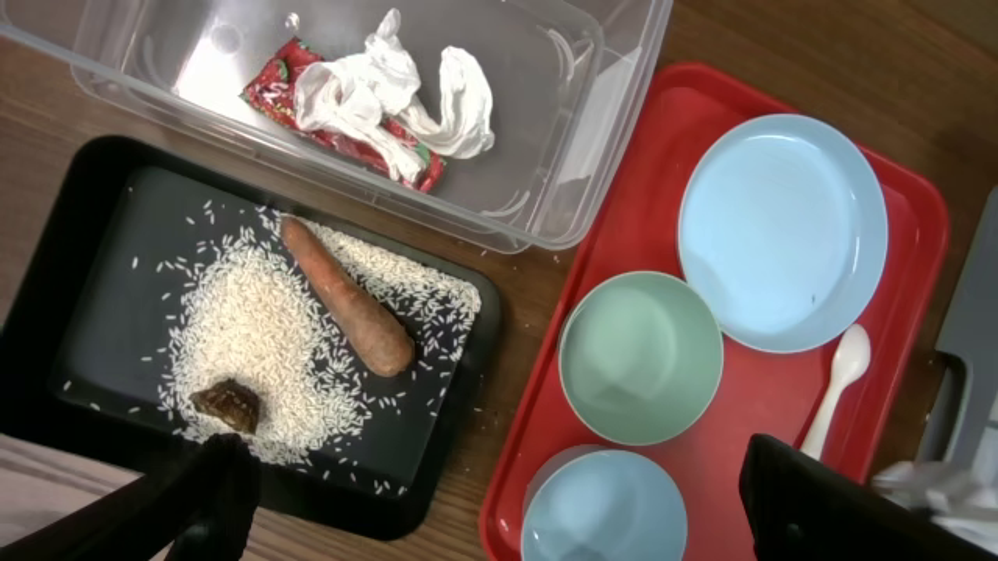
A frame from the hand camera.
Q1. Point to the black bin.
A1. column 94, row 187

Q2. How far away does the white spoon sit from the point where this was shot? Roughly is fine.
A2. ~41 cm.

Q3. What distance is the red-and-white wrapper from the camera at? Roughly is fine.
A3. ~32 cm.

